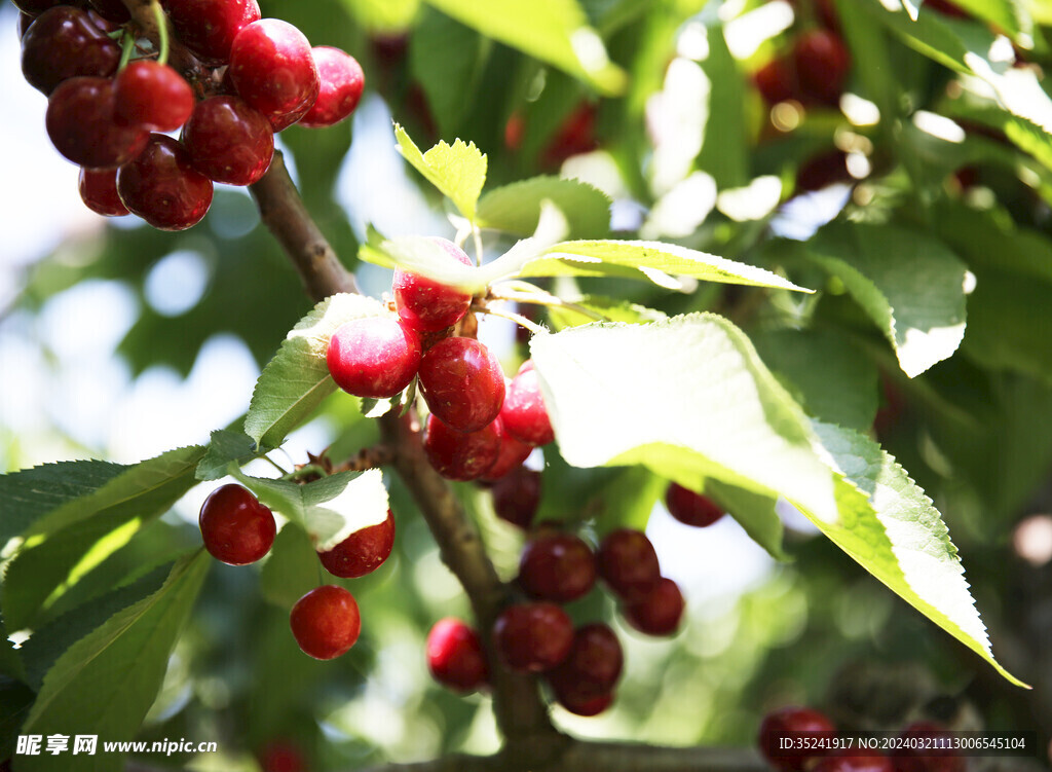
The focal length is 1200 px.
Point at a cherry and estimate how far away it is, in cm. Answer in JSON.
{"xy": [274, 71], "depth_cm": 23.4}
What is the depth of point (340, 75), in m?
0.267
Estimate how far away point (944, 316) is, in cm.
28.2
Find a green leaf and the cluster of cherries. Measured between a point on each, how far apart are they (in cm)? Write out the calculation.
Green leaf: at (745, 444), depth ≈ 19.7 cm
Cluster of cherries: at (560, 586), depth ≈ 33.6 cm
Offset in the image plane ≈ 5.3 cm
Depth offset = 33.6 − 19.7 = 13.9 cm
Distance = √(offset in the image plane² + depth offset²) = √(5.3² + 13.9²) = 14.9 cm
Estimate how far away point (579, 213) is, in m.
0.289
